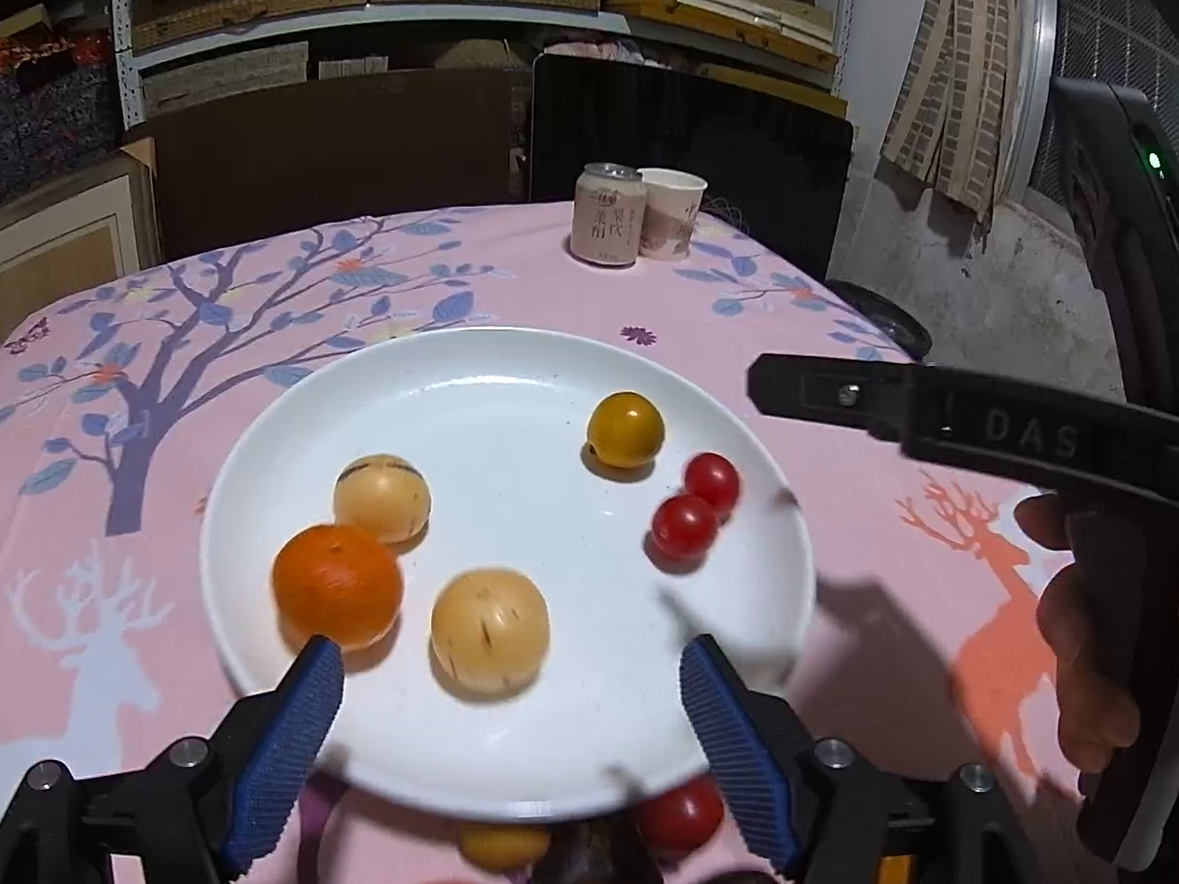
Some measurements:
Can you tell me if the tomato @ (682, 815) is right or left of the white plate @ (482, 372) in this shot? Return JSON.

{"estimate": "right"}

Depth relative to the camera, the white plate @ (482, 372) vs the tomato @ (682, 815): closer or farther? Return JSON.

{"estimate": "farther"}

Answer down or up: on screen, which way is the white plate @ (482, 372) from the tomato @ (682, 815)? Return JSON.

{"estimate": "up"}

Compared with the yellow-orange fruit @ (627, 427), is the tomato @ (682, 815) closer to the camera or farther from it? Return JSON.

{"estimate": "closer"}

In the robot's view, is the yellow-orange fruit @ (627, 427) wider than 3 inches? Return JSON.

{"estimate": false}

To bring the yellow-orange fruit @ (627, 427) over to the tomato @ (682, 815), does the robot need to move it down or up in the image? Return JSON.

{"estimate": "down"}

